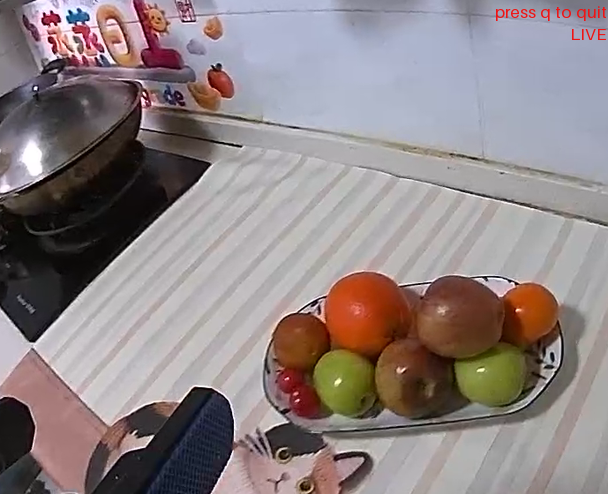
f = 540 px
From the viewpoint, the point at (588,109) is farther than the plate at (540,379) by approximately 6.6 centimetres.
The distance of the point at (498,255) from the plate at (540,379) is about 17.9 centimetres.
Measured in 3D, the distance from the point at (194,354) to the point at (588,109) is 49.3 centimetres.
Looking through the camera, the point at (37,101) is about 74.5 centimetres away.
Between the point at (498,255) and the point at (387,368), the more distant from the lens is the point at (498,255).
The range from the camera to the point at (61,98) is 75.3 centimetres.
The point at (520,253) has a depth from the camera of 55.3 centimetres.
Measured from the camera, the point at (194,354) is 58.9 centimetres away.
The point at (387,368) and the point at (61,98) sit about 63.8 centimetres from each other.
